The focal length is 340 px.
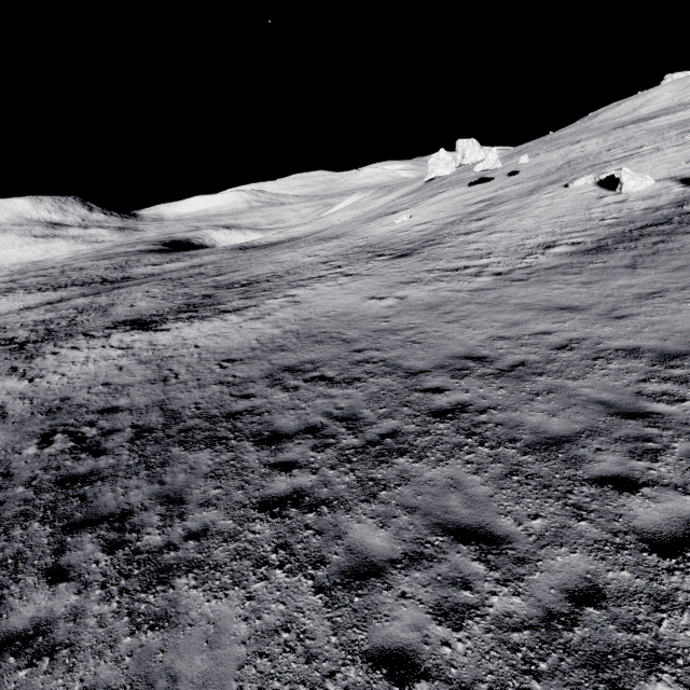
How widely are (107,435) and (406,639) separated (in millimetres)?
10120

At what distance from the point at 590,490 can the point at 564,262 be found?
43.8 ft

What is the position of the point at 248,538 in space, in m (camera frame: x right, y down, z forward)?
(-1.62, 3.25, 5.80)

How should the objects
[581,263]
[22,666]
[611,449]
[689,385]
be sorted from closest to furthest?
[22,666] → [611,449] → [689,385] → [581,263]

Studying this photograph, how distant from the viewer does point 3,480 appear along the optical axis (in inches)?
356

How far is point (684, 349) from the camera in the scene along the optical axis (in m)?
7.81

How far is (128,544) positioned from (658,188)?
29.0m

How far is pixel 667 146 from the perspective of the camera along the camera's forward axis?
26688mm

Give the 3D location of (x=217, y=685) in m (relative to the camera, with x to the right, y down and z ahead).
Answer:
(-1.46, 3.90, 3.96)

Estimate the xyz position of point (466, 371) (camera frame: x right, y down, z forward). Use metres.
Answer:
(3.28, 0.71, 9.32)

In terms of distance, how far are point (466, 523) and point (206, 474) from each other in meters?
5.46

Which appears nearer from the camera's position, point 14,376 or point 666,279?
point 666,279

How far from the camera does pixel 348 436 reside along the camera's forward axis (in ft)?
25.9

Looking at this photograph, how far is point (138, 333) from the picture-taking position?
72.3 feet

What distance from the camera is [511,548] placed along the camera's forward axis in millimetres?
4707

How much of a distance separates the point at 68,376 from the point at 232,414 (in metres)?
11.8

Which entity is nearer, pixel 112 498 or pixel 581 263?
pixel 112 498

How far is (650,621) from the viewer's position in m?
3.66

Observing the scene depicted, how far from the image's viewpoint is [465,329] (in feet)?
39.0

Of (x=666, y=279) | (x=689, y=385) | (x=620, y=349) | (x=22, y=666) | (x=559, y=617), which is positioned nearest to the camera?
(x=559, y=617)

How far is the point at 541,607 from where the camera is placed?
4000 millimetres

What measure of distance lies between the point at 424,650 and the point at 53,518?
7818 millimetres

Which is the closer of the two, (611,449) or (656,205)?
(611,449)
